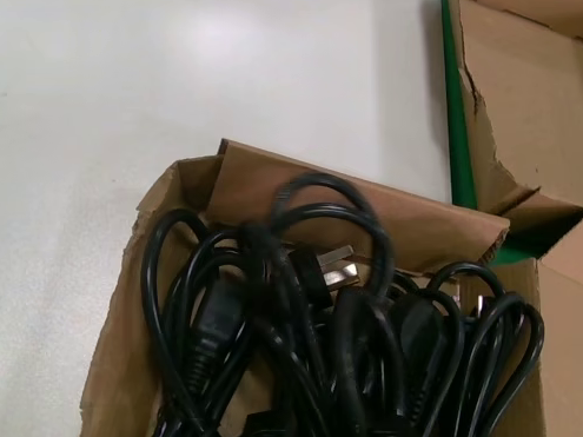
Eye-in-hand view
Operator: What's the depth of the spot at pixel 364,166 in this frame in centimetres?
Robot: 32.6cm
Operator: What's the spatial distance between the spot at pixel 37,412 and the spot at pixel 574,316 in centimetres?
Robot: 30.9cm
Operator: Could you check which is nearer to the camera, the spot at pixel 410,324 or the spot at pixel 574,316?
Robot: The spot at pixel 410,324
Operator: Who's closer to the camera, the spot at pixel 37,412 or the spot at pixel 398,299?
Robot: The spot at pixel 37,412
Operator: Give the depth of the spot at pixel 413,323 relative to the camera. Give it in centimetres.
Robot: 24.1cm
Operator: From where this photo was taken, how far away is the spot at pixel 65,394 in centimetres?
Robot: 21.5cm
